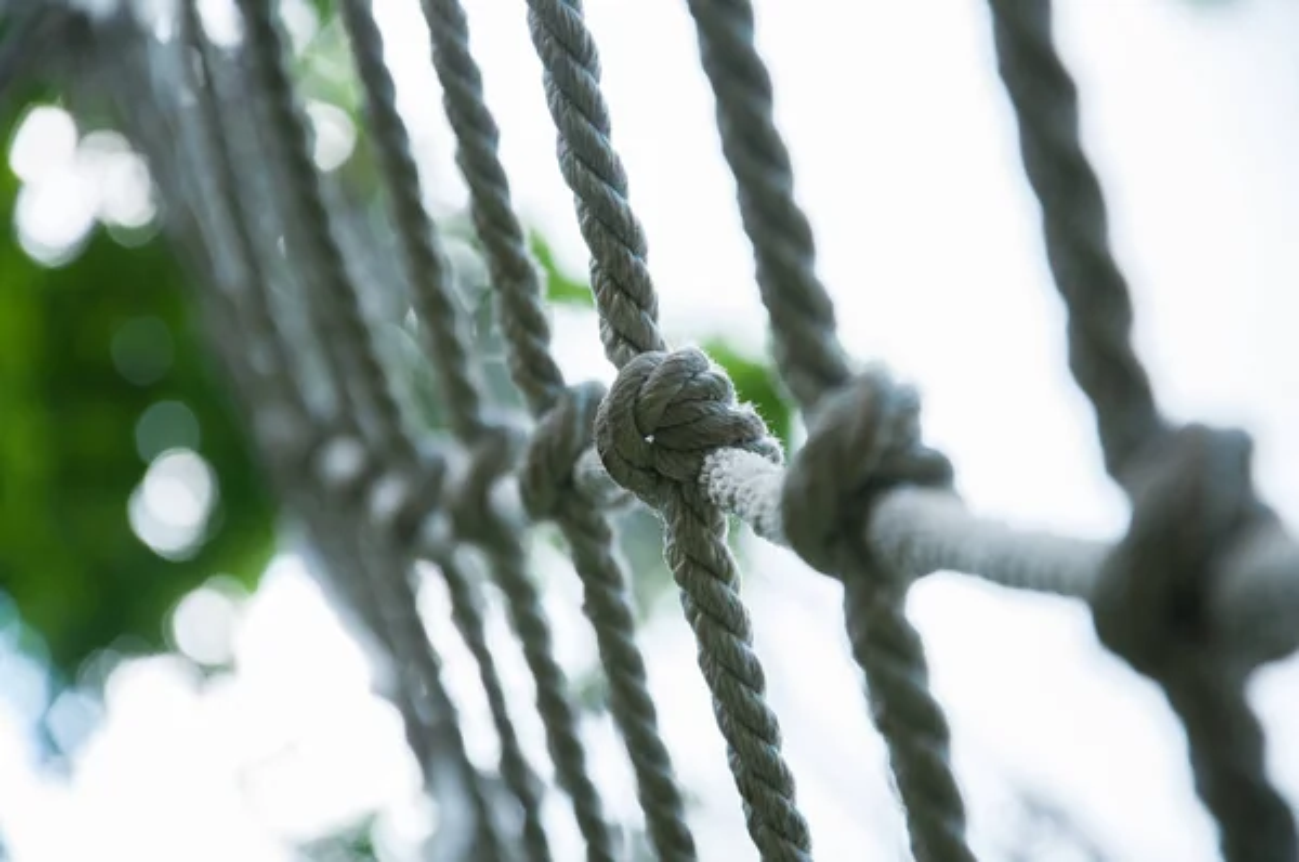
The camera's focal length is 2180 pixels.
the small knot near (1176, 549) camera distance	47.5 cm
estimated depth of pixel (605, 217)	67.4 cm
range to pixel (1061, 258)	51.2 cm
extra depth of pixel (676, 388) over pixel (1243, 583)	17.0 cm
